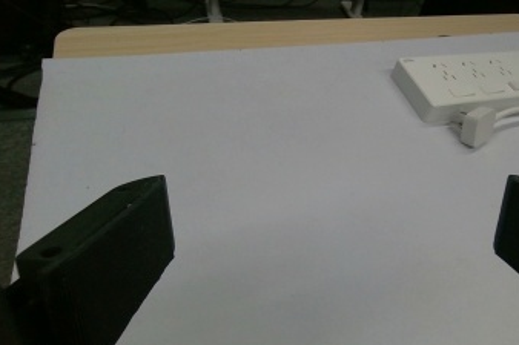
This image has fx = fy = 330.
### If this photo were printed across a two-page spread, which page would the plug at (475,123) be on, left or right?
Right

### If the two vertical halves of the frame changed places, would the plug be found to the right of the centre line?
No

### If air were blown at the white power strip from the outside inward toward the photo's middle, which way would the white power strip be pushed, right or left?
Left

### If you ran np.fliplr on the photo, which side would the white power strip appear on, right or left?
Left

